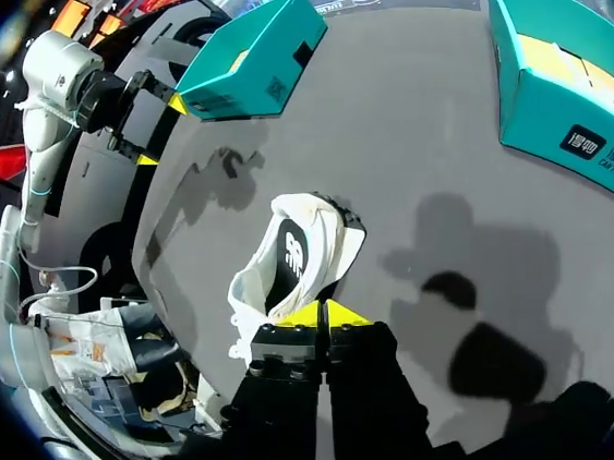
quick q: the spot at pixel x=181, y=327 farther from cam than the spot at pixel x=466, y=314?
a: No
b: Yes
b: Yes

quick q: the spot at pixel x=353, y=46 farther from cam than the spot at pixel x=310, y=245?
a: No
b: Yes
b: Yes

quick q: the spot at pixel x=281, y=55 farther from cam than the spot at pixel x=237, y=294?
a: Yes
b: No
a: Yes

